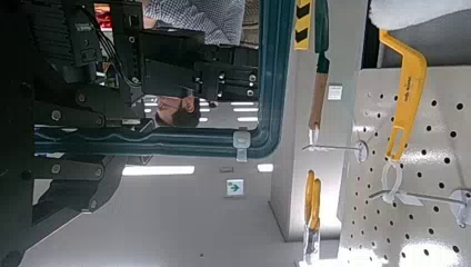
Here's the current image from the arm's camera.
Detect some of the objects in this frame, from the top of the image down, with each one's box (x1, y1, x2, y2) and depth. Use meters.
- white pegboard: [339, 67, 471, 267], 0.269 m
- yellow handled pliers: [304, 170, 321, 230], 0.395 m
- green exit sign: [227, 179, 244, 197], 3.440 m

